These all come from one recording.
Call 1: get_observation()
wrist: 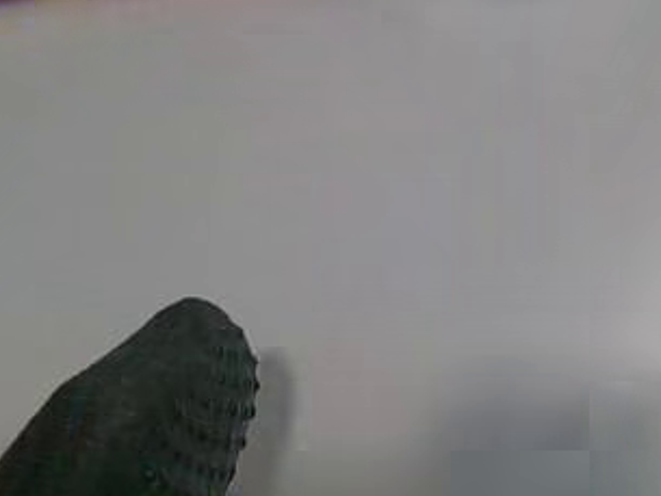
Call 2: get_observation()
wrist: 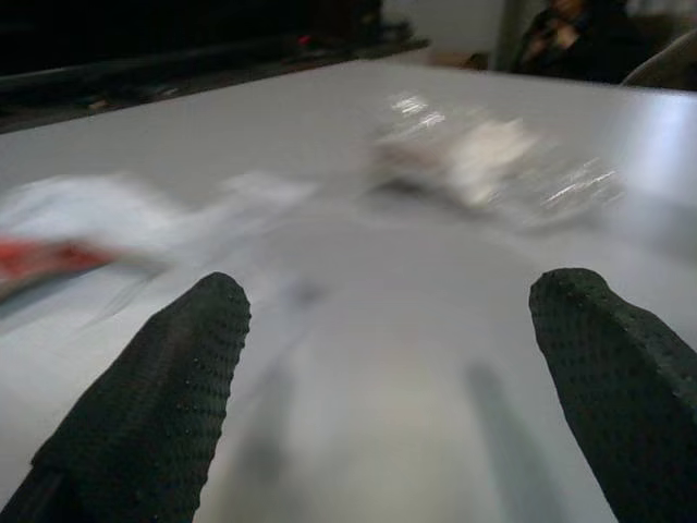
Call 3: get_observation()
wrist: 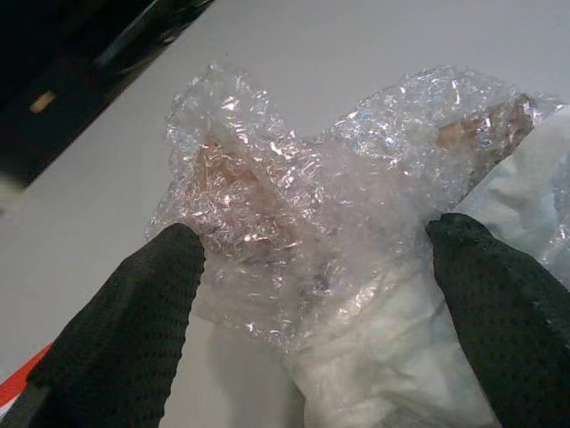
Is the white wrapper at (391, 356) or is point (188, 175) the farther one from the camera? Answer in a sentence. Point (188, 175) sits farther back.
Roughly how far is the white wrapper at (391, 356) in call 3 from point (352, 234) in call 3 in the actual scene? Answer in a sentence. That's roughly 3.3 cm.
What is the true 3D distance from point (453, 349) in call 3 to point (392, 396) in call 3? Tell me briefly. approx 1.9 cm
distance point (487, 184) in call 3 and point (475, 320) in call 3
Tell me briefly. Somewhere around 4.2 cm.
